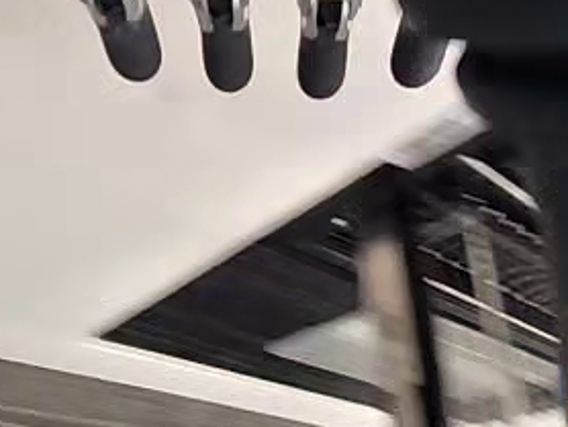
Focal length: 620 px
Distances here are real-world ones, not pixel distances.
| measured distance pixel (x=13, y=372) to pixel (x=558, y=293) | 69.3 cm |
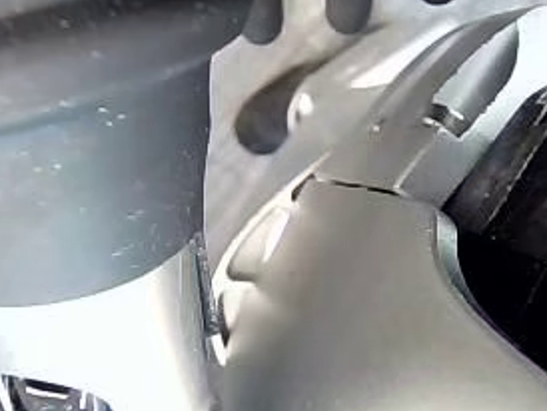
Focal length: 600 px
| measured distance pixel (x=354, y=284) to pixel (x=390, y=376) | 2.5 cm |
